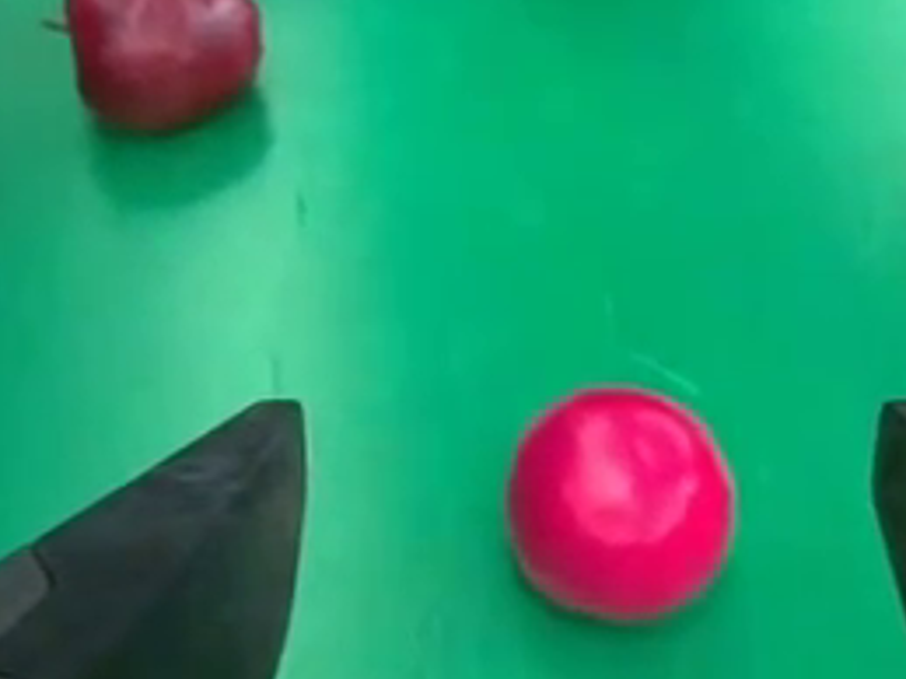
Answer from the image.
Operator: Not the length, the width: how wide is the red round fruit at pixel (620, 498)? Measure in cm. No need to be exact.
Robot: 7 cm
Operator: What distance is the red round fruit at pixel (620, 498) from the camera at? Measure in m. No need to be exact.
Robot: 0.33 m
